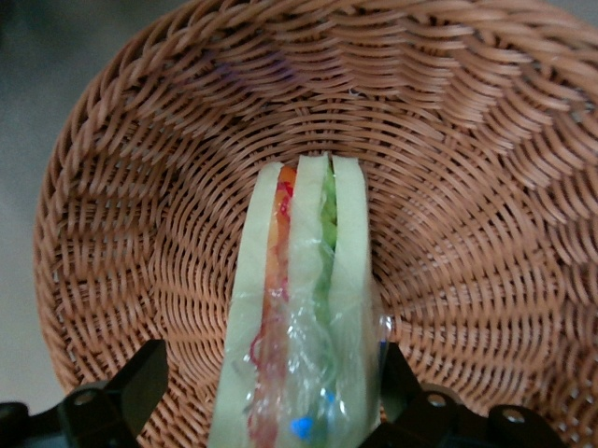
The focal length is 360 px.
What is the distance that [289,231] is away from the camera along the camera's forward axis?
146mm

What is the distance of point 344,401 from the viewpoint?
12.3 centimetres

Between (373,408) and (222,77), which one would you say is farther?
(222,77)

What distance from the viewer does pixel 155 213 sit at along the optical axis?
204 mm

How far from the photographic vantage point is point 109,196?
0.588ft

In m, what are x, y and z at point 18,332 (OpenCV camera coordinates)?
(-0.210, 0.077, 0.268)

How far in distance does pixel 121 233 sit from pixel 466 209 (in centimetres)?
17.7

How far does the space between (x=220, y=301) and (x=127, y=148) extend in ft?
0.322

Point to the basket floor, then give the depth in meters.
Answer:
[448, 232], 0.173 meters

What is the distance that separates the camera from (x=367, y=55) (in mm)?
144

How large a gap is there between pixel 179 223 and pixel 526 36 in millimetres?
179

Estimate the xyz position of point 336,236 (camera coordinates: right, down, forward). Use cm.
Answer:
(1.4, 0.3, 14.6)

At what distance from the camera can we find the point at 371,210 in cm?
18.5

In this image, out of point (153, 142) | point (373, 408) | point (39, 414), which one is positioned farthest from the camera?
point (153, 142)

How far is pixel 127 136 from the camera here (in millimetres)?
164

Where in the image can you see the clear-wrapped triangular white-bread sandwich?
(305,327)

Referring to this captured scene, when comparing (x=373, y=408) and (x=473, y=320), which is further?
(x=473, y=320)

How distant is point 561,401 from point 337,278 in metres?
0.127

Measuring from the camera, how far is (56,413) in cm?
9.9
